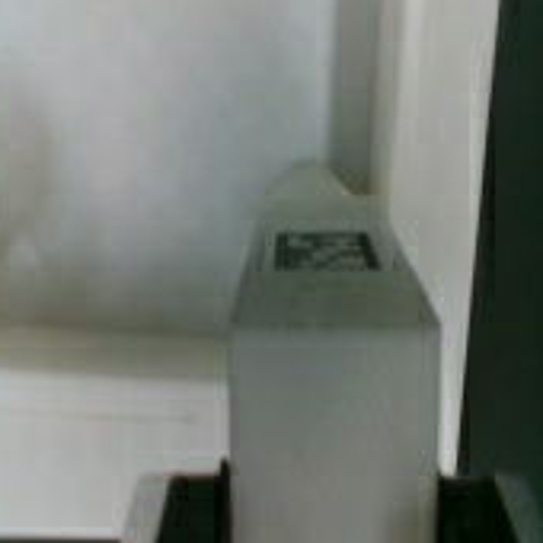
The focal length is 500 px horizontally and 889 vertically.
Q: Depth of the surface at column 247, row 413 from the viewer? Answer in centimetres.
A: 6.9 centimetres
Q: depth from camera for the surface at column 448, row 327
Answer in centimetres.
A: 14.7 centimetres
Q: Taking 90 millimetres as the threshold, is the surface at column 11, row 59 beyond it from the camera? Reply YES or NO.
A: YES
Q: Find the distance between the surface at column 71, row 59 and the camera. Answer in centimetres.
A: 15.5 centimetres
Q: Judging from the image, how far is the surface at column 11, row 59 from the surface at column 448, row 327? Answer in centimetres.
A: 13.7 centimetres
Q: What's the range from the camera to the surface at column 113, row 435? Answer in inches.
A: 5.6 inches
